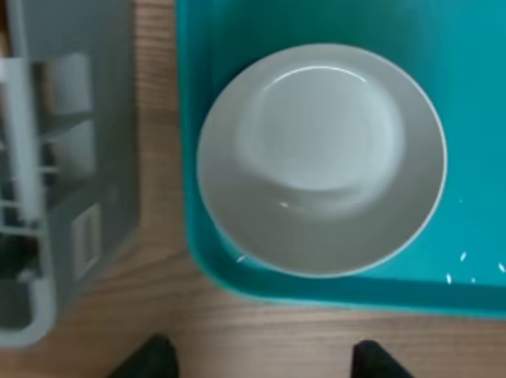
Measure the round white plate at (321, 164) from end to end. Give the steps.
Physical size ~ 12.6 cm
Edges: (197, 160), (446, 160)
Size in the image = 446 - 197 = 249 px
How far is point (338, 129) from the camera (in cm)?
27.4
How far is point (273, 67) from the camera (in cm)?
26.1
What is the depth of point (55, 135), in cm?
20.6
